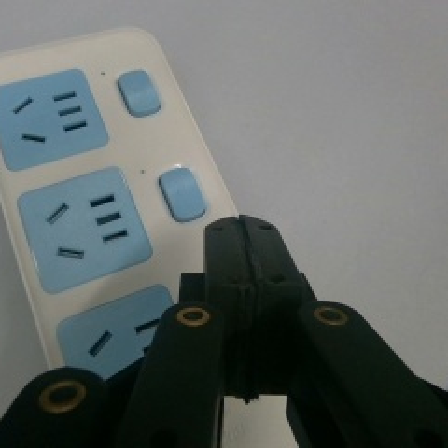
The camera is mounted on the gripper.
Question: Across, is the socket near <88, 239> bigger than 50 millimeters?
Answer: No

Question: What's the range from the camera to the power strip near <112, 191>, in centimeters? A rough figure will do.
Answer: 13 centimeters.

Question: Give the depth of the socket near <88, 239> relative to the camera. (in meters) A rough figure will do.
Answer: 0.13 meters or so.

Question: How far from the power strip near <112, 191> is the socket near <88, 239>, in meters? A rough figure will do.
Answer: About 0.02 meters, straight-line.

